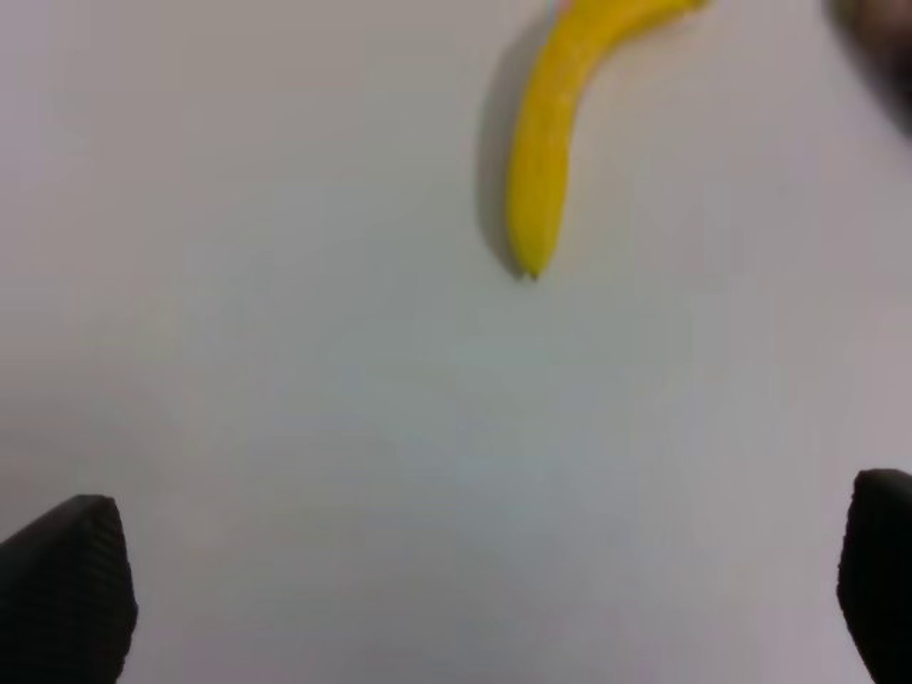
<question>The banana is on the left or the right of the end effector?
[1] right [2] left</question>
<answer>1</answer>
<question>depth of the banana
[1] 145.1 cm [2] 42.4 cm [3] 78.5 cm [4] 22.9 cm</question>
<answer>2</answer>
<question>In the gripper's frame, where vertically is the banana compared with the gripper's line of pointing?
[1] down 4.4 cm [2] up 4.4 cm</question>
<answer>2</answer>
